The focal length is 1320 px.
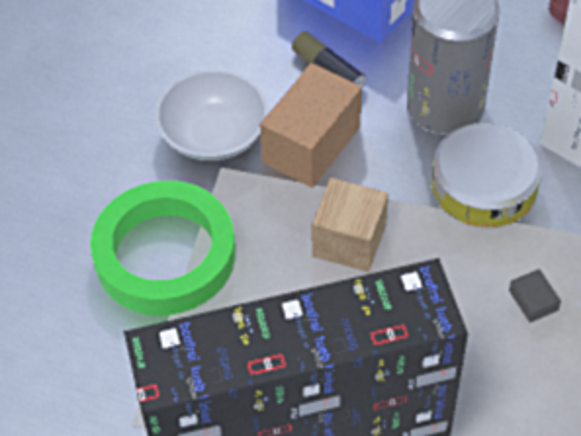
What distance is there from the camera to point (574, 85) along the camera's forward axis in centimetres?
100.1

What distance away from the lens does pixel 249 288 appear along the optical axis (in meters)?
1.00

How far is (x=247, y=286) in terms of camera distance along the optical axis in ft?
3.30

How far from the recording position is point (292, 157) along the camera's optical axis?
1040 mm

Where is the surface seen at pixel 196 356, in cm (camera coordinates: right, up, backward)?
(-5.6, -8.3, -78.7)

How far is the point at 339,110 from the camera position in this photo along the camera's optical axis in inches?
40.80

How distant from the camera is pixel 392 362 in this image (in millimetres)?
797

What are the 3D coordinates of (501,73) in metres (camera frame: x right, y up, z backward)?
(0.181, 0.124, -1.124)

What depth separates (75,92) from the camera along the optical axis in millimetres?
1122

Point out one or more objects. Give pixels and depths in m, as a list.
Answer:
- battery (325,57): 1.112 m
- block (535,296): 0.976 m

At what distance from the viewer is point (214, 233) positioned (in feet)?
3.30
